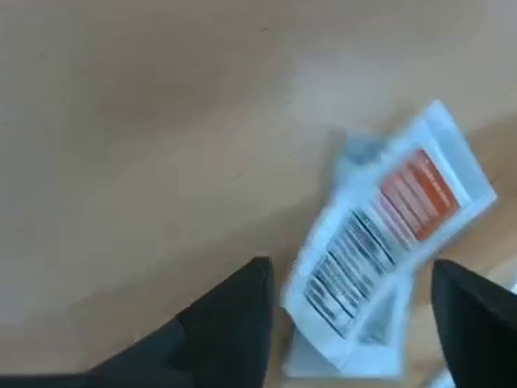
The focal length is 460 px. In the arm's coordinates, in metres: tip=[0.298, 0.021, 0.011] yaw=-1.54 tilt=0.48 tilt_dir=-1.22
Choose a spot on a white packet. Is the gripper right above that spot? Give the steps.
White packet: at (402, 206)
Where the gripper would land: (353, 279)
Gap right in the picture: about 0.015 m
Gap up in the picture: about 0.017 m
Picture right, in the arm's axes = (cos(yaw), sin(yaw)) = (cos(-1.54), sin(-1.54)) = (0.031, -1.000)
Picture up, in the arm's axes = (-sin(yaw), cos(yaw)) = (1.000, 0.031)
Move = gap right * picture right + gap up * picture up = 0.015 * (0.031, -1.000) + 0.017 * (1.000, 0.031) = (0.017, -0.014) m
Target = tip + move = (0.298, 0.021) + (0.017, -0.014) = (0.315, 0.007) m
Distance to move = sqrt(0.017^2 + (-0.014)^2) = 0.022 m
Lined up (within 0.02 m)? 0.022 >= 0.02, so no
